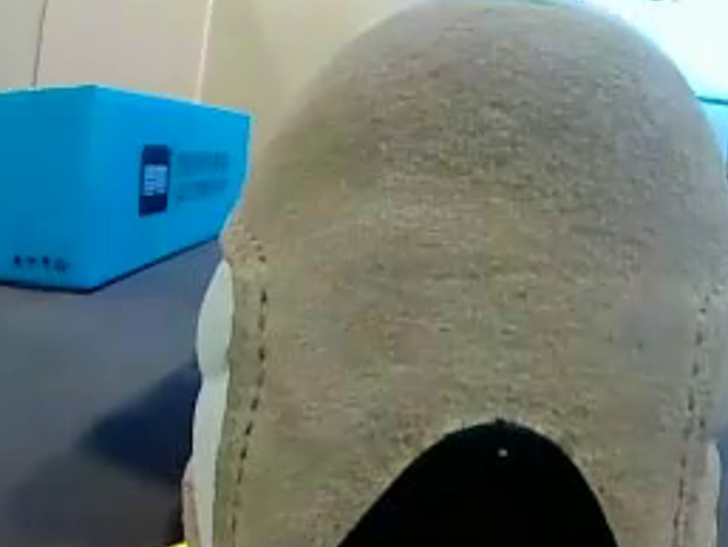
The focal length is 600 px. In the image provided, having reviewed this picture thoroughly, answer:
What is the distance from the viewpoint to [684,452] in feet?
0.196

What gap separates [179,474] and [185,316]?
0.183 m

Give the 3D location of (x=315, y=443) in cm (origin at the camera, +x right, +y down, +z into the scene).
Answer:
(-0.5, 1.8, 6.2)

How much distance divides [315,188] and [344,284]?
11mm

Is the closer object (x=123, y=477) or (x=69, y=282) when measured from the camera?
(x=123, y=477)

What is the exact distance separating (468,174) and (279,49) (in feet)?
8.809

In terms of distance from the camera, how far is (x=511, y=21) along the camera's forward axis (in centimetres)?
6.2

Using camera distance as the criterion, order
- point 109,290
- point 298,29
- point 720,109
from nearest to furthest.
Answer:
point 109,290, point 720,109, point 298,29

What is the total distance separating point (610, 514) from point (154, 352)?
269 mm

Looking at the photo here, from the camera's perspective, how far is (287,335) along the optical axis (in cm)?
6.5

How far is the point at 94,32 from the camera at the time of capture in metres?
2.311

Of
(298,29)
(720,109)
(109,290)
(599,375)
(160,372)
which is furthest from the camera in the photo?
(298,29)

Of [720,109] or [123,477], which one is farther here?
[720,109]

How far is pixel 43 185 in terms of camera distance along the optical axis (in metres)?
0.372

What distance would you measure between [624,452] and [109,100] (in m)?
0.405

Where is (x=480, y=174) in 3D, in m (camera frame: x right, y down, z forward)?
(0.012, -0.011, 0.062)

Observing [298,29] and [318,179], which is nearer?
[318,179]

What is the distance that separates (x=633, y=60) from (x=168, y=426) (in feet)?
0.665

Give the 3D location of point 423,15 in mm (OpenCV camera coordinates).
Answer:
(6, -30, 64)

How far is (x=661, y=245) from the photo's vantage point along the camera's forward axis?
0.198 feet

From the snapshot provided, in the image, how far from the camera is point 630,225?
6.0cm

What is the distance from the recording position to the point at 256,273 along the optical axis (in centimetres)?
6.7

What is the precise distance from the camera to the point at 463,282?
6.2 cm
